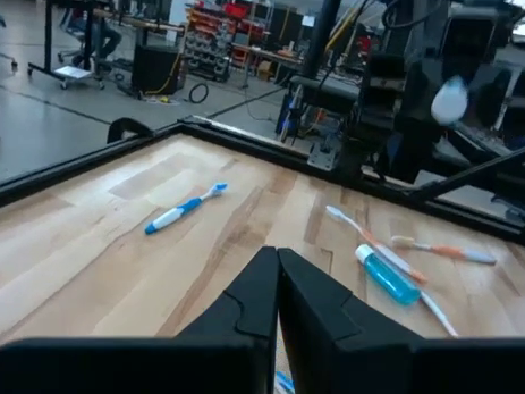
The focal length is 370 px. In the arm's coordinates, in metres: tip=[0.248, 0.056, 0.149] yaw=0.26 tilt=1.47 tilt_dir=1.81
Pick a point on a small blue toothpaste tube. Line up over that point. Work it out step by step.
Small blue toothpaste tube: pixel (397, 285)
Going straight down, the gripper lands: below the image
Offset right in the image ≈ 0.165 m
Offset up in the image ≈ 0.183 m
Image right, in the arm's axes = (cos(yaw), sin(yaw)) = (cos(0.26), sin(0.26)) = (0.966, 0.257)
Image up, in the arm's axes = (-sin(yaw), cos(yaw)) = (-0.257, 0.966)
Move = offset right × image right + offset up × image up = 0.165 × (0.966, 0.257) + 0.183 × (-0.257, 0.966) = (0.112, 0.219) m
Target = tip + move = (0.248, 0.056) + (0.112, 0.219) = (0.360, 0.275) m
Distance to move = √(0.112² + 0.219²) = 0.246 m
Lined up before moving (within 0.02 m)? 0.246 ≥ 0.02, so no
